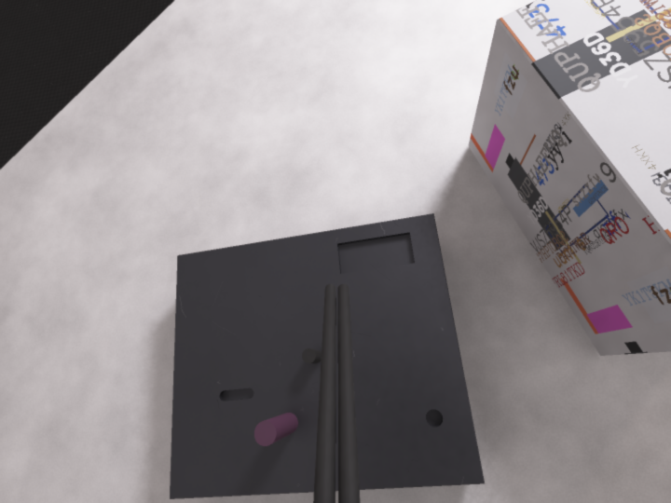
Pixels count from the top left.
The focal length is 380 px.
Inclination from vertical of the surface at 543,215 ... 0 degrees
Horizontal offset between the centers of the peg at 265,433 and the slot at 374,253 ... 4.1 inches
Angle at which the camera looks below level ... 70 degrees
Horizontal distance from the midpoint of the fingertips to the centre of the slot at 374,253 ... 1.5 inches
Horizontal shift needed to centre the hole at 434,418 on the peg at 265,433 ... 3.0 inches
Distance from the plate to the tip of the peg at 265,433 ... 1.3 inches
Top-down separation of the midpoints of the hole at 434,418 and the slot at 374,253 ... 3.6 inches
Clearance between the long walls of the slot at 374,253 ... 0.7 inches
